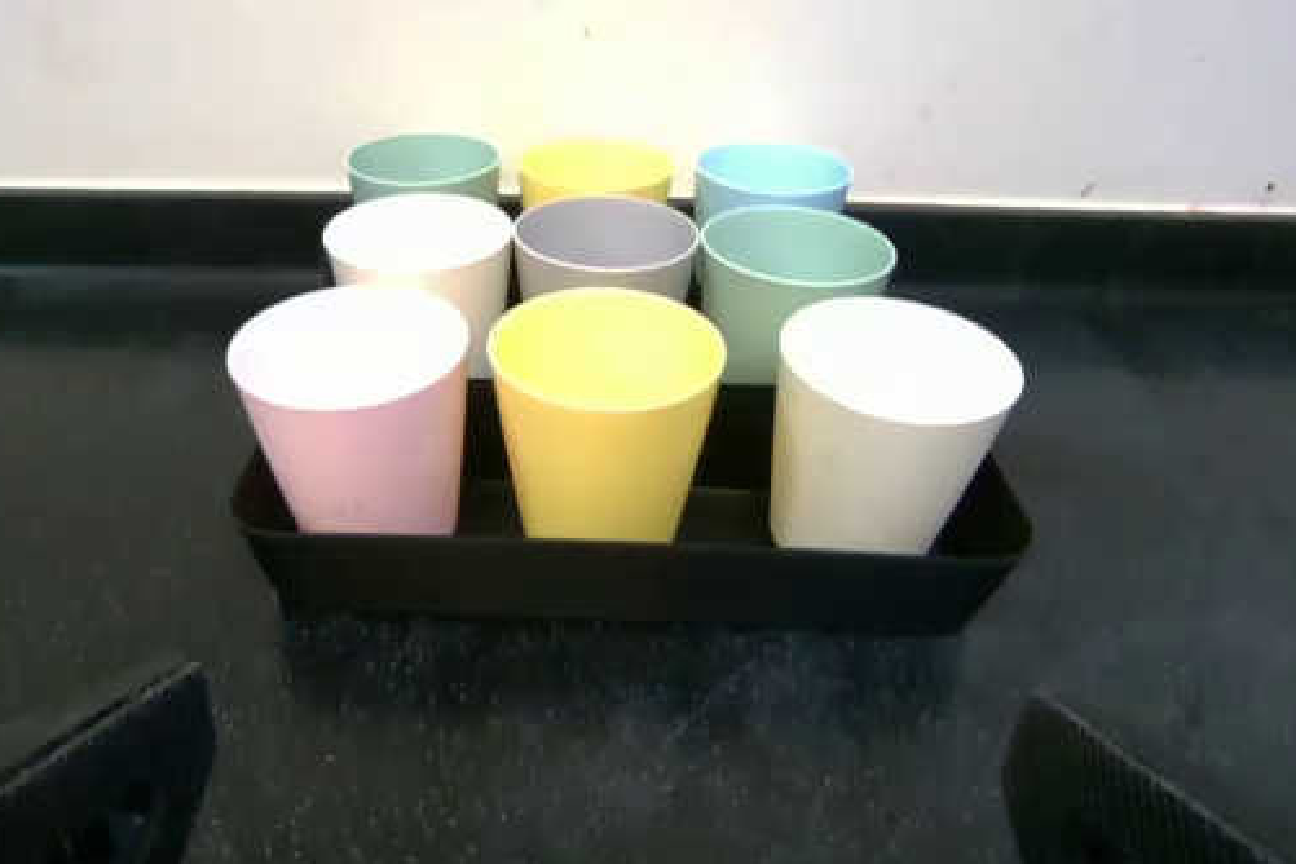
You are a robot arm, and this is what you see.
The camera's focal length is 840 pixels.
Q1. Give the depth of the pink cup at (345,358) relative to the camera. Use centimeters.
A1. 28.2

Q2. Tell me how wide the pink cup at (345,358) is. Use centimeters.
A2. 6.3

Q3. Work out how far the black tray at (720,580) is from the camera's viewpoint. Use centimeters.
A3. 26.8

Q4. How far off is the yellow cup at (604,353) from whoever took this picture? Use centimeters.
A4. 30.2

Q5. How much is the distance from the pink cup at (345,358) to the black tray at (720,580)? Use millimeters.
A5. 144

